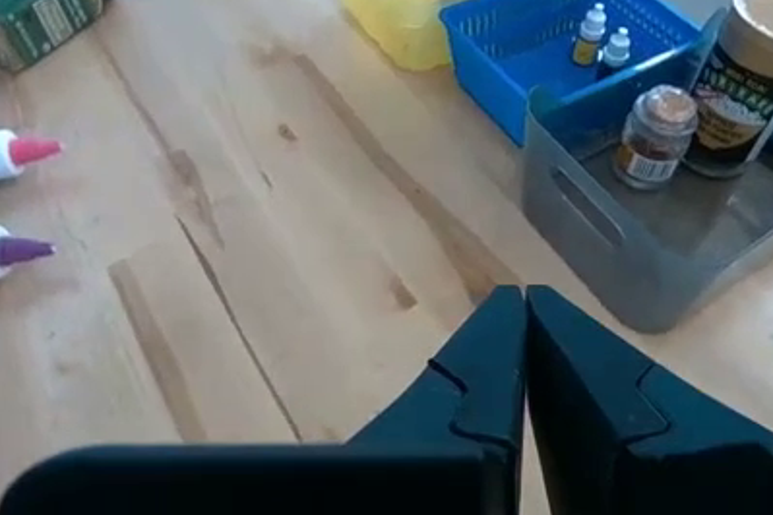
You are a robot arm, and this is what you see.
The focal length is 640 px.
Q1. Would the gripper, opening to 8.9 cm, be wide enough for the small jar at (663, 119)? (Y/N)
A1. Y

Q2. Tell me the move, in the camera's own directions (left/right, up/down, forward/back), that brings the grey plastic tray at (655, 244) to where the small jar at (663, 119) is. In centimeters, please. No need to be exact. Use signs: + is left and down and forward.
A2. [-3, -7, 8]

